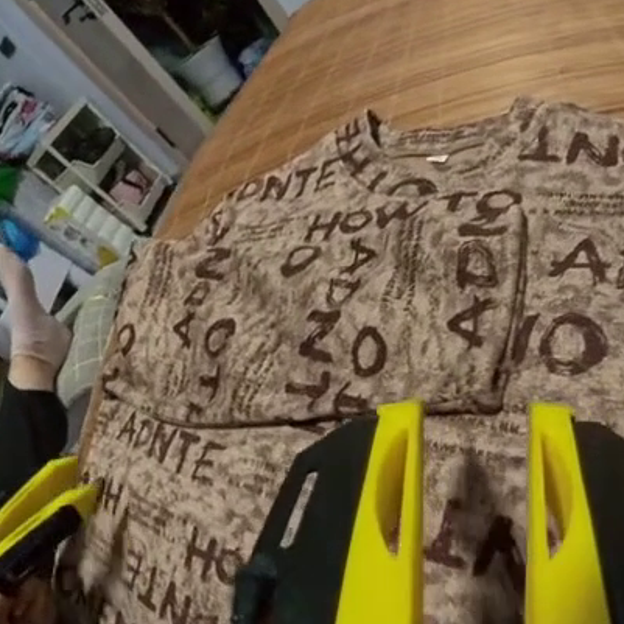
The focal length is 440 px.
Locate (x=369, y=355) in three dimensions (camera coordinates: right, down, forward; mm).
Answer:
(36, 28, 285)

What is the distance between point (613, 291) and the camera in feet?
0.67

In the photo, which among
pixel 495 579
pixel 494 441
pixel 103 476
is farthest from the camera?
pixel 103 476

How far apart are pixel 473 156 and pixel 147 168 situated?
99.70 inches

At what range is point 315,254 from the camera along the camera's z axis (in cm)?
38.1

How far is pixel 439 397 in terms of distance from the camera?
0.24 m

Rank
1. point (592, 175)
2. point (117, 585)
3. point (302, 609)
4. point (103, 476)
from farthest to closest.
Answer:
point (103, 476), point (117, 585), point (592, 175), point (302, 609)

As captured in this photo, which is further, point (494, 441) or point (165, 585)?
point (165, 585)

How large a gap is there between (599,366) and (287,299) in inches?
9.75

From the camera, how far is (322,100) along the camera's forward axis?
59.1cm

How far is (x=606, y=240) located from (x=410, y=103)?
0.30 m

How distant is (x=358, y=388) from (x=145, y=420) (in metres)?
0.25

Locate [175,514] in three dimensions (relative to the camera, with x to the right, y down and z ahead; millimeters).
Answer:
(-119, 150, 331)

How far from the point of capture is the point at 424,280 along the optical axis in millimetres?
292

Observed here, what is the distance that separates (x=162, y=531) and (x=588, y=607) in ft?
1.17

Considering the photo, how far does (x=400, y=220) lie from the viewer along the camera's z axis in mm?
343

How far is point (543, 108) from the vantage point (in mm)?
302

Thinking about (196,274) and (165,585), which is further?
(196,274)

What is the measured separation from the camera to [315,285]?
0.36m

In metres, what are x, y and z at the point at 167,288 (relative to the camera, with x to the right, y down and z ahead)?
(-0.158, -0.029, 0.489)

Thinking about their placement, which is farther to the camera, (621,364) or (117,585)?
(117,585)

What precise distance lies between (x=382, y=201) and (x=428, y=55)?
0.29m

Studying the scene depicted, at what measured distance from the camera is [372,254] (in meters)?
0.34
